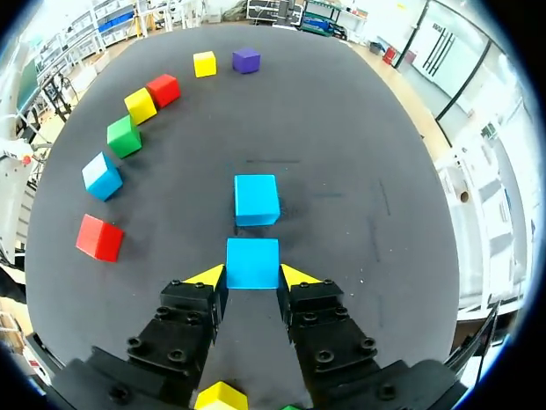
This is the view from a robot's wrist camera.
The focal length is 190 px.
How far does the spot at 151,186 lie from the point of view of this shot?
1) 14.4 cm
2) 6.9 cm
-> 1
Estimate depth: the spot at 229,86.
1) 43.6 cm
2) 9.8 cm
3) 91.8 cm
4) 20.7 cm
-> 4
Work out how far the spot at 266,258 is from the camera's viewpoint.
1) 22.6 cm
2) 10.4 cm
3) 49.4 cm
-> 2
